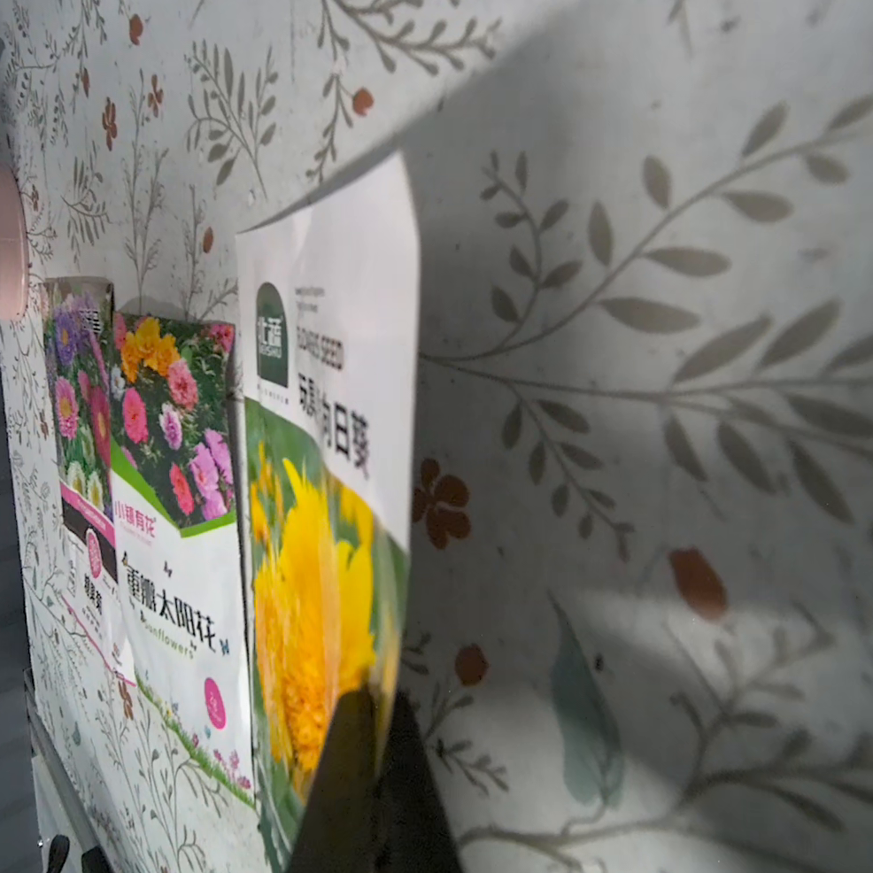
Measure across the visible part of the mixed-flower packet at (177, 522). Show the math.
Real size ≈ 15.3 cm
Edges: (168, 320), (188, 751)
Size in the image = √((188 - 168)² + (751 - 320)²) = 431 px
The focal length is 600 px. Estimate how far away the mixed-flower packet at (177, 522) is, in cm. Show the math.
Depth = focal length × real size / size in the image = 600 × 15.3 / 431 = 21.3 cm
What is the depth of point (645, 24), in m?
0.079
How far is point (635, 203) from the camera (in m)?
0.082
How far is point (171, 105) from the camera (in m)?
0.190
